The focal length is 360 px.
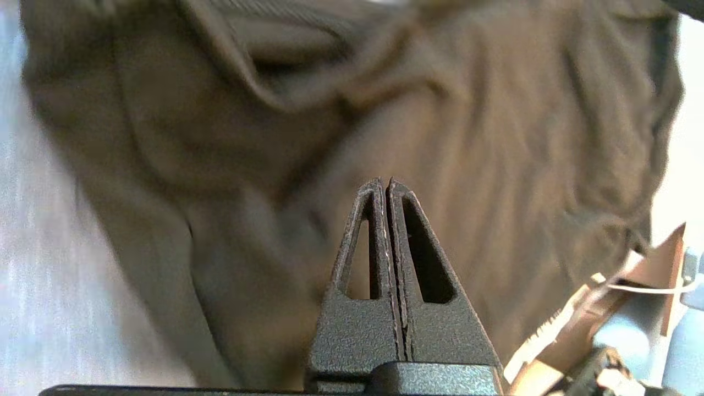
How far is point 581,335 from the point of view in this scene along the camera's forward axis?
1.11m

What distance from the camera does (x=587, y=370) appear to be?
512mm

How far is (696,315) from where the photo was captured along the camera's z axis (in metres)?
1.02

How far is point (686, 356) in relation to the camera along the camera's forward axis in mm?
1034

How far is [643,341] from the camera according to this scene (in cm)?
103.5

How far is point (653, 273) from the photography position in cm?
99.7

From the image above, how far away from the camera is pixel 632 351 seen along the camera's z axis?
1.03 metres

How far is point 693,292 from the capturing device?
0.97m

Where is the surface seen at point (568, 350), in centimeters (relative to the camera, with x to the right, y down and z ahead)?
(68.0, 45.3, 110.8)

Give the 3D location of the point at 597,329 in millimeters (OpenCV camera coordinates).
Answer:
(760, 384, 1092)

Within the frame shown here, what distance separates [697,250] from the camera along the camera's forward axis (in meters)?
0.92
